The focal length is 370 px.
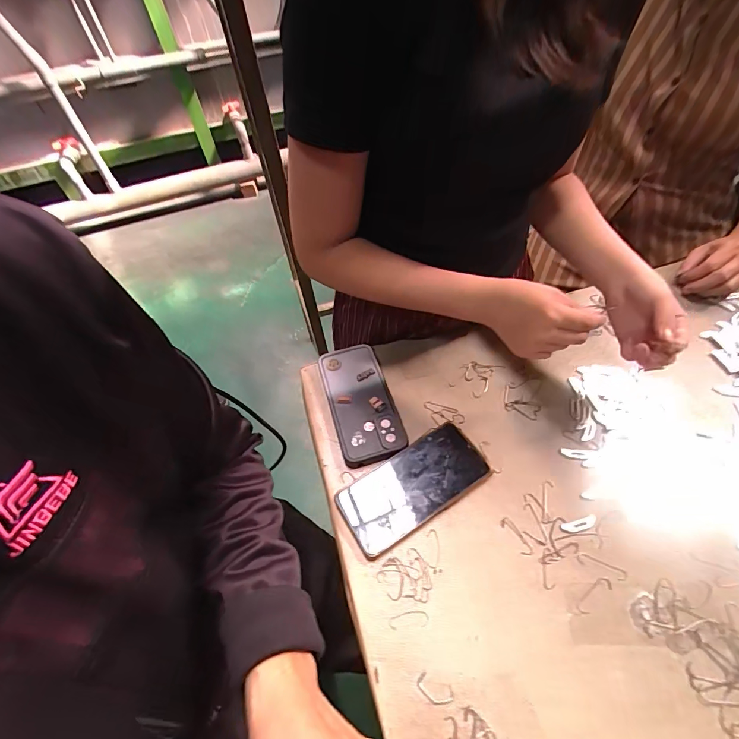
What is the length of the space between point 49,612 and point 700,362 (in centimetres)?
69.8

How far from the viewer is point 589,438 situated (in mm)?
447

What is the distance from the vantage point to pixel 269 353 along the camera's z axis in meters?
1.611

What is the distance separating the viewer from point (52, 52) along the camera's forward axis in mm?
1584

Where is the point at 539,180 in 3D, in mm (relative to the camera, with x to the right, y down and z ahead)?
(179, -199, 394)

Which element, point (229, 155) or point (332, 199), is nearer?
point (332, 199)

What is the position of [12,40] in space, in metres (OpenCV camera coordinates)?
(-1.451, -1.340, 1.519)

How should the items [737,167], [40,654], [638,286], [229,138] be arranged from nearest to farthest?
1. [40,654]
2. [638,286]
3. [737,167]
4. [229,138]

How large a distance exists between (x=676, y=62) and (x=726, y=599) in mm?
794

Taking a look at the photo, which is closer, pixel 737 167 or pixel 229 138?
pixel 737 167

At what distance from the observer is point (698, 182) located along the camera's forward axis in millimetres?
689

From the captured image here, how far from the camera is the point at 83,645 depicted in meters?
0.185

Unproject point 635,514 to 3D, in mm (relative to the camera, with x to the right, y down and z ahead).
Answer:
(279, 151, 390)

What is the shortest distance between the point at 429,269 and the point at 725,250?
0.483 metres

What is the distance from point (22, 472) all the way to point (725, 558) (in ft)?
1.807

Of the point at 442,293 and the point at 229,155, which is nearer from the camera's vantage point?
the point at 442,293

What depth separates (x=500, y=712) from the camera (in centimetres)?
30.6

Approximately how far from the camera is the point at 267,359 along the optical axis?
1.597 meters

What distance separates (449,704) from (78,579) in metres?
0.304

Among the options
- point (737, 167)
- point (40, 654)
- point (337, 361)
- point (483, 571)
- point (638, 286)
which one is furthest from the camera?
point (737, 167)

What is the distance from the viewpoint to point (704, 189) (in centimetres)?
69.8

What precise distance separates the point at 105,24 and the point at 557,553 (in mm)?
2475

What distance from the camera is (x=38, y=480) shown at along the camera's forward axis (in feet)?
0.523
